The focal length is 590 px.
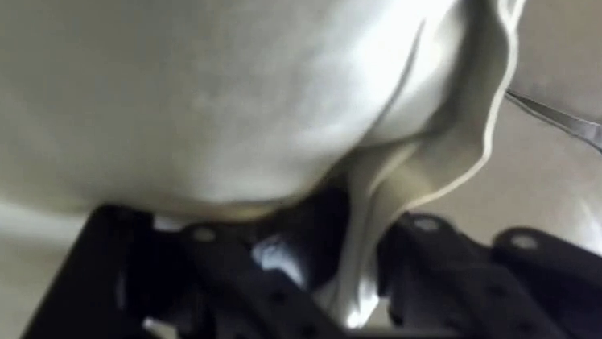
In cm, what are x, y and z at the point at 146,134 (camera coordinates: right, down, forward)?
(-3.0, -0.7, 11.4)

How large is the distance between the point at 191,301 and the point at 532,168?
2.096ft

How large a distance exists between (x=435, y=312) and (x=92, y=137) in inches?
2.99

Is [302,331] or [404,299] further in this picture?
[404,299]

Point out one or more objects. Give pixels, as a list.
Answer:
- pillow (112, 58)

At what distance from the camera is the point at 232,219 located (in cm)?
12.9

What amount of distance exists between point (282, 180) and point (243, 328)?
4.3 cm

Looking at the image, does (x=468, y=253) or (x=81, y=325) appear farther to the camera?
(x=468, y=253)

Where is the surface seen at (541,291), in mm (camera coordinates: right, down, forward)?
(46, 23, 123)

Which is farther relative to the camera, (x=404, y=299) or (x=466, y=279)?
(x=404, y=299)

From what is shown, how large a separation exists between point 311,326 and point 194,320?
3.1 centimetres

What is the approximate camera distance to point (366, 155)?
0.143 metres

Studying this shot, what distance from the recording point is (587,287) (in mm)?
117

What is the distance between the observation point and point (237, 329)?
0.097 meters

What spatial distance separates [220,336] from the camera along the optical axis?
10.3 centimetres

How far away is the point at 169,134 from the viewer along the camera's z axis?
4.45 inches

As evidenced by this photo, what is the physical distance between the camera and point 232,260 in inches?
4.36

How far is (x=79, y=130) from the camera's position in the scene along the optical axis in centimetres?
11.5
